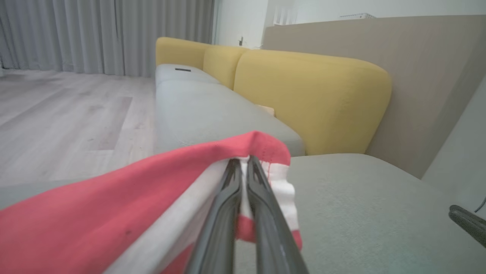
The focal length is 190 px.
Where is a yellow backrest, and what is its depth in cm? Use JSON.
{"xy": [326, 92], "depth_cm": 75.2}
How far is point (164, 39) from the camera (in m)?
2.40
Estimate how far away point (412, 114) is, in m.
0.73
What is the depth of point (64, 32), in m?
2.51
